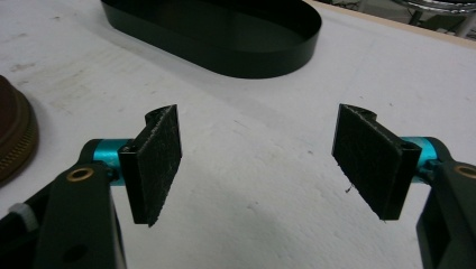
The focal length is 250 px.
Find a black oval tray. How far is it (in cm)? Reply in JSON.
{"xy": [247, 38], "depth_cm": 29.4}
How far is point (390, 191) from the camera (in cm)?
7.5
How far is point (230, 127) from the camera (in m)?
0.198
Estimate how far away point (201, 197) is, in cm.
15.7
